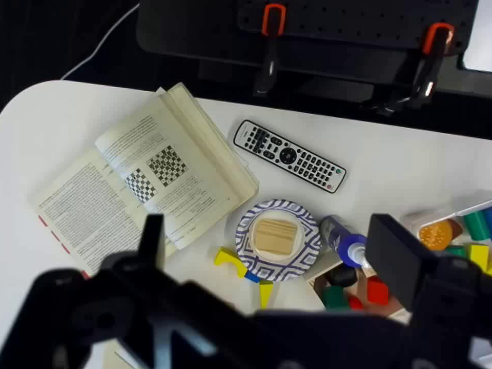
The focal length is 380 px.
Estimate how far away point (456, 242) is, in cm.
69.2
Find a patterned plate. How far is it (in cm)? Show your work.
Pixel: (276, 270)
Endpoints: (236, 240), (320, 240)
Size in the image = 320 - 236 = 84 px
True size: about 14.7 cm
Depth = focal length * true size / size in the image = 380 * 14.7 / 84 = 66.5 cm
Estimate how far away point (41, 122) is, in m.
0.693
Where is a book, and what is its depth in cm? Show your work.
Pixel: (162, 167)
Endpoints: (65, 250), (220, 132)
Size in the image = sqrt((220 - 65)^2 + (250 - 132)^2) = 195 px
True size: about 35.4 cm
Depth = focal length * true size / size in the image = 380 * 35.4 / 195 = 69.0 cm
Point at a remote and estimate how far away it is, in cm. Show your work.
Pixel: (260, 141)
Endpoints: (237, 130), (341, 182)
Size in the image = sqrt((341 - 237)^2 + (182 - 130)^2) = 116 px
True size: about 21.0 cm
Depth = focal length * true size / size in the image = 380 * 21.0 / 116 = 68.8 cm
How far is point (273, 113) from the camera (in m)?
0.680
